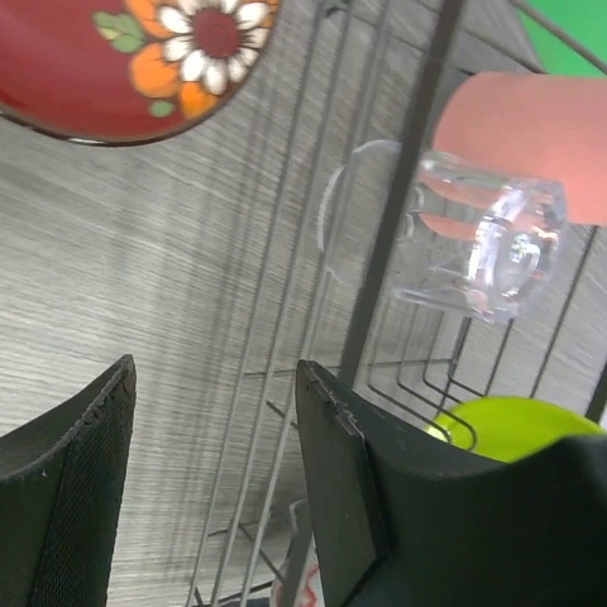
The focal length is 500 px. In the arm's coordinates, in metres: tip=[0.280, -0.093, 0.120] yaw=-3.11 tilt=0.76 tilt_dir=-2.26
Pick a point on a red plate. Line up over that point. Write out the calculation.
Red plate: pixel (82, 70)
Where the gripper would land: (101, 282)
Offset right in the image ≈ -0.013 m
Offset up in the image ≈ 0.086 m
Image right, in the arm's axes = (cos(yaw), sin(yaw)) = (cos(-3.11), sin(-3.11)) = (-1.000, -0.032)
Image up, in the arm's axes = (-sin(yaw), cos(yaw)) = (0.032, -1.000)
Move = offset right × image right + offset up × image up = -0.013 × (-1.000, -0.032) + 0.086 × (0.032, -1.000) = (0.016, -0.086) m
Goal = tip + move = (0.280, -0.093) + (0.016, -0.086) = (0.296, -0.179) m
Length of the move = √(0.016² + (-0.086)²) = 0.087 m
Lined up before moving (within 0.02 m)? 0.087 ≥ 0.02, so no
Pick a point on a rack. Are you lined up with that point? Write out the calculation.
Rack: pixel (445, 359)
Where the gripper would land: (101, 282)
Offset right in the image ≈ 0.288 m
Offset up in the image ≈ -0.112 m
Image right, in the arm's axes = (cos(yaw), sin(yaw)) = (cos(-3.11), sin(-3.11)) = (-1.000, -0.032)
Image up, in the arm's axes = (-sin(yaw), cos(yaw)) = (0.032, -1.000)
Move = offset right × image right + offset up × image up = 0.288 × (-1.000, -0.032) + (-0.112) × (0.032, -1.000) = (-0.292, 0.103) m
Goal = tip + move = (0.280, -0.093) + (-0.292, 0.103) = (-0.012, 0.010) m
Length of the move = √((-0.292)² + 0.103²) = 0.310 m
Lined up (within 0.02 m)? 0.310 ≥ 0.02, so no
